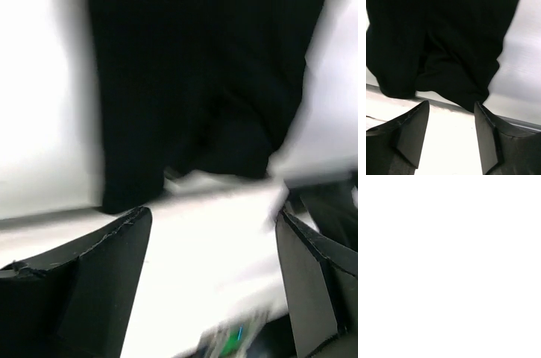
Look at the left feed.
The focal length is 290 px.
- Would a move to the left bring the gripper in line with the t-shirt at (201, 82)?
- Yes
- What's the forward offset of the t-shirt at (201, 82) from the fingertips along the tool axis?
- 0.157 m
